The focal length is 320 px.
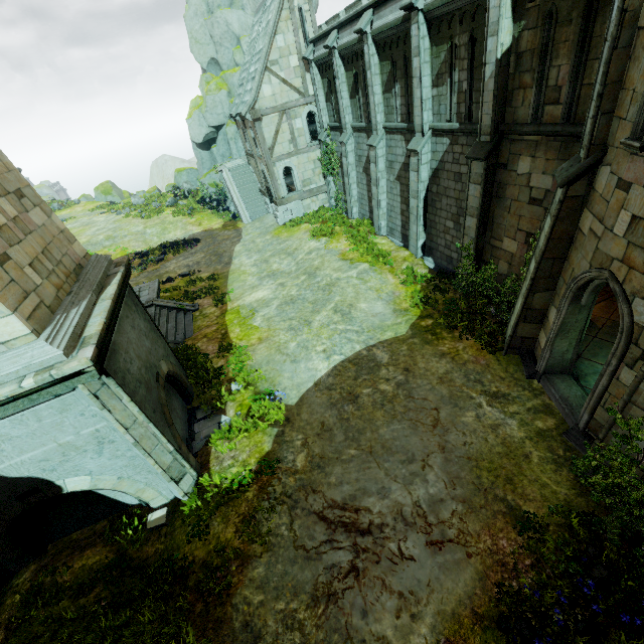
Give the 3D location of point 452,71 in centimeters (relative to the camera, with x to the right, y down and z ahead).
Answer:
(460, -882, 1136)

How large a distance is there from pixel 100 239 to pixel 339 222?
2315 centimetres

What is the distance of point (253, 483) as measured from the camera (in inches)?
326

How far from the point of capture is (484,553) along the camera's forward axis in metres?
6.45

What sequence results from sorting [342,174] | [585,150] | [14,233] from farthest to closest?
[342,174], [585,150], [14,233]

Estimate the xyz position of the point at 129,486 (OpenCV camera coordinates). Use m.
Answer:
(-4.55, 3.89, 7.61)

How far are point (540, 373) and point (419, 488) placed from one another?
16.1ft

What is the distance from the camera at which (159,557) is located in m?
7.32

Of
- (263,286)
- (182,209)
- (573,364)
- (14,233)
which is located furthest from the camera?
(182,209)

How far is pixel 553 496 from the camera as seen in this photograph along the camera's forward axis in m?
7.00

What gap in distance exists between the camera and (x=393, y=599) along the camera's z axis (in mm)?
6207

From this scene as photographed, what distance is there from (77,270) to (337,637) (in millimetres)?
9688

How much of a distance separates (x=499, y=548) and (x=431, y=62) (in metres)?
15.1

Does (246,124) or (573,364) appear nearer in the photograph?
(573,364)

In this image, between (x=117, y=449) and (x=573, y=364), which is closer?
(x=117, y=449)

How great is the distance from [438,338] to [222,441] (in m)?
7.96

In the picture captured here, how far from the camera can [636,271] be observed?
19.1ft

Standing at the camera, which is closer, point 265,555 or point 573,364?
point 265,555

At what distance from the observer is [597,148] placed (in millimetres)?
6582

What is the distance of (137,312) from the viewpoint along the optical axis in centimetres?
944

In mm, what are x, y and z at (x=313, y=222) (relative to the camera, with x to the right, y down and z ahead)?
(-599, -6945, 22562)

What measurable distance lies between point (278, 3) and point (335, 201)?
11429 mm

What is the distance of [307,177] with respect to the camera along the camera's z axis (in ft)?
78.3
